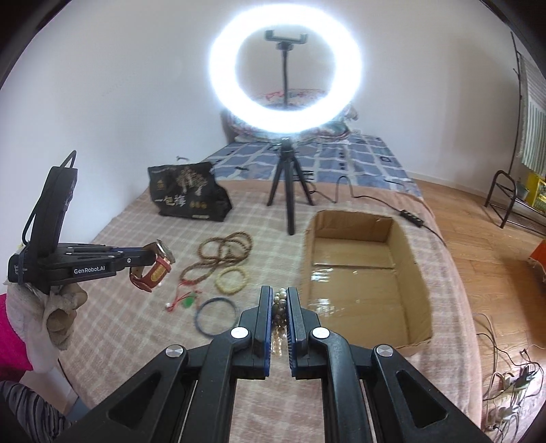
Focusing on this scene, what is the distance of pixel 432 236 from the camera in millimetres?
397

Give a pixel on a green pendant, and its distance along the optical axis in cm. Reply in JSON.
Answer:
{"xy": [187, 298], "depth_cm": 32.3}

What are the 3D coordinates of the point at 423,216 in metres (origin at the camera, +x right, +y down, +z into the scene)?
(0.399, -0.053, 0.459)

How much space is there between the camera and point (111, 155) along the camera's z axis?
50.5cm

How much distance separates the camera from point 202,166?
1.423 feet

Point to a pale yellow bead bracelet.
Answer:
[231,277]

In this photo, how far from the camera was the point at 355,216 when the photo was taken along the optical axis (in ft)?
1.25

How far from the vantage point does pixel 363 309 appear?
28.1 centimetres

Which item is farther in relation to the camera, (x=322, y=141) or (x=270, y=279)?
(x=322, y=141)

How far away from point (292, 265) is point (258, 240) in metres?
0.10

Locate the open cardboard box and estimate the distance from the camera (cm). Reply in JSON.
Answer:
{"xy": [405, 246], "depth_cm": 30.6}

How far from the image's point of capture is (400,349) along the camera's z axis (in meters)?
0.18

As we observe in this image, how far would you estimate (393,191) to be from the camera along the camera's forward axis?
1.906ft

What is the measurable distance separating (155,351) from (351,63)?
56.3 cm

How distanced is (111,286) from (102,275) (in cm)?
30.3

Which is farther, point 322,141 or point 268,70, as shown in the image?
point 268,70

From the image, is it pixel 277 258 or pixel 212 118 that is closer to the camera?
pixel 277 258

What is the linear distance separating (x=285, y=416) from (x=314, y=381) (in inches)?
2.34

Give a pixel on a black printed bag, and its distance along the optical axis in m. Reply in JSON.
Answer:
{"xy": [187, 194], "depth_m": 0.493}

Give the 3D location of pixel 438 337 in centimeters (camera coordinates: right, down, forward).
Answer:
(25.2, 15.6, 22.0)

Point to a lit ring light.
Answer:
[284,68]

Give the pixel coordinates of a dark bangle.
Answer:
(215, 314)

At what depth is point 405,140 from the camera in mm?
1304
